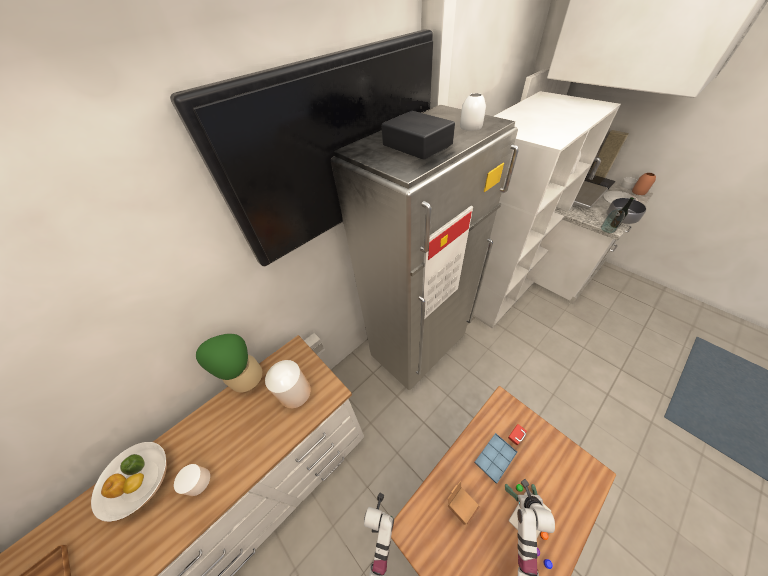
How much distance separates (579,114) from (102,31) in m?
2.30

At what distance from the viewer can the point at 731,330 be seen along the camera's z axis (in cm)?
260.7

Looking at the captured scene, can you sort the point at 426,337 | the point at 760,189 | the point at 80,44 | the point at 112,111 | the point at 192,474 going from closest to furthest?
the point at 80,44
the point at 112,111
the point at 192,474
the point at 426,337
the point at 760,189

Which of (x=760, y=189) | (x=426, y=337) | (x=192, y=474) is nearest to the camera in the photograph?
(x=192, y=474)

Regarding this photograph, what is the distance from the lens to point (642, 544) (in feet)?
5.65

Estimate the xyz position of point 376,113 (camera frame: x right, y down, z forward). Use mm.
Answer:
(-36, -847, 1392)

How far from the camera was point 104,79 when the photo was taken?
837mm

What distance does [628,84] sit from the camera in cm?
176.7

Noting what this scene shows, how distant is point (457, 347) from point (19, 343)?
2.61 m

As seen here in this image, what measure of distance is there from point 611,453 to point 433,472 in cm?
157.1

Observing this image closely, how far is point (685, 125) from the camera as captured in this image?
2.27m

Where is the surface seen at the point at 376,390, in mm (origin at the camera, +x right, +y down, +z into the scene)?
(-64, 879, 2460)

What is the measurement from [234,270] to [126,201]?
50.5 cm

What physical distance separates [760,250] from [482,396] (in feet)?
8.44

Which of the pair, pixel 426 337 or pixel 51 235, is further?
pixel 426 337

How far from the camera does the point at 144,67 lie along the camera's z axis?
880mm

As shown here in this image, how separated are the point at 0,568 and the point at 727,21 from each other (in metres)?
4.08

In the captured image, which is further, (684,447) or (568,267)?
(568,267)

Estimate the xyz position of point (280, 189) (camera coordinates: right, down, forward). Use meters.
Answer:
(-0.450, -0.428, 1.247)

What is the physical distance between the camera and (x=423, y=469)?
205.3cm

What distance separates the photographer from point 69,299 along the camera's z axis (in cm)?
104.0

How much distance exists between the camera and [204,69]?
0.98 m

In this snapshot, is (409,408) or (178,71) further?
(409,408)
